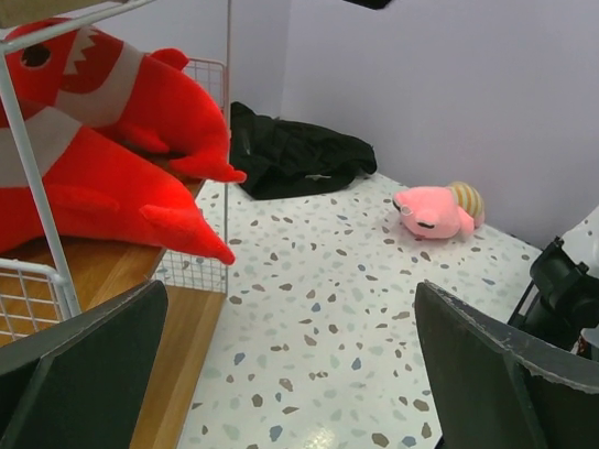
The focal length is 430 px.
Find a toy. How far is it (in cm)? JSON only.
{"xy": [436, 212], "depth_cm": 72.6}
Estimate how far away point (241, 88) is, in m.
1.033
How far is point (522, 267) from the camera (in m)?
0.750
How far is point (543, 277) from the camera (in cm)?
55.2
